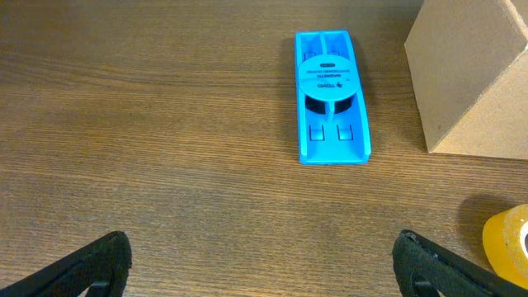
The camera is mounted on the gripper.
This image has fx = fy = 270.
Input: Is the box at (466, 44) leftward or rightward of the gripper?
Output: From the hand's current position, the box at (466, 44) is to the right.
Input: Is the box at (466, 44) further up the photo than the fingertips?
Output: Yes.
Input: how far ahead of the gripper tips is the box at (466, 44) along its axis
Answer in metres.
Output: Counting only the direction the gripper points, the box at (466, 44) is ahead of the jaw tips by 0.115 m.
